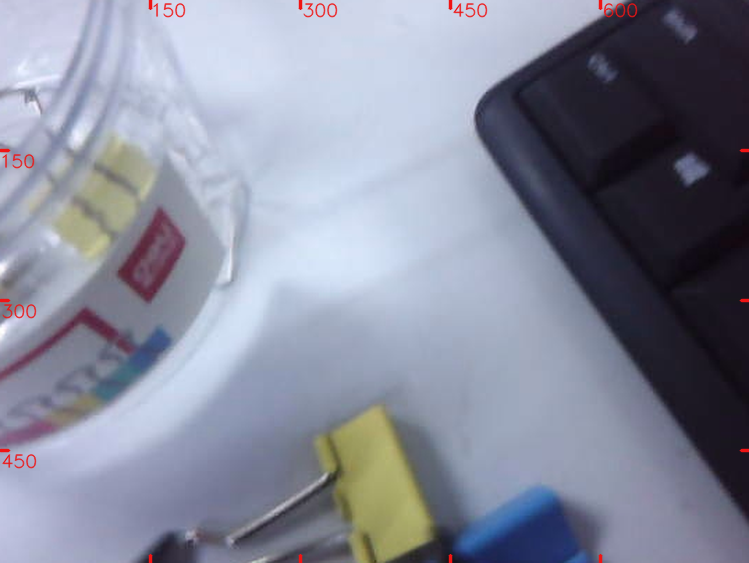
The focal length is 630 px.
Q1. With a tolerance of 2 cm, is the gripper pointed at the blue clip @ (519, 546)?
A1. No

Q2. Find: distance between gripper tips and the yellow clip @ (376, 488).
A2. About 1.8 cm

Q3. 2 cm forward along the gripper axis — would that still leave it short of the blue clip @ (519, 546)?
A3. No

